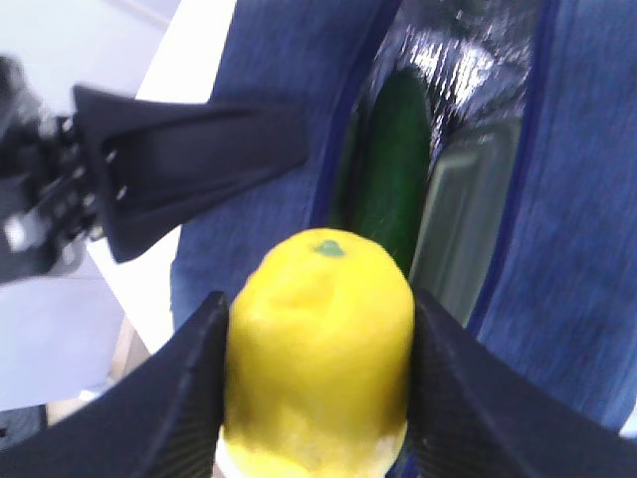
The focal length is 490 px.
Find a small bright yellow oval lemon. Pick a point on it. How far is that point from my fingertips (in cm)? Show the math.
Where the fingertips would meet: pixel (315, 322), depth: about 12.1 cm
Small bright yellow oval lemon: pixel (321, 318), depth: about 9.6 cm
Ahead = object depth - fingertip depth = 9.6 - 12.1 = -2.5 cm
Right of the fingertips: about 0.1 cm
Down from the fingertips: about -0.6 cm
Total distance = sqrt(ahead^2 + right^2 + down^2) = sqrt((-2.5)^2 + 0.1^2 + (-0.6)^2) = 2.6 cm
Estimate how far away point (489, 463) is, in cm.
6.6
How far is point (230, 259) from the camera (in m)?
0.18
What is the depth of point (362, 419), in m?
0.10
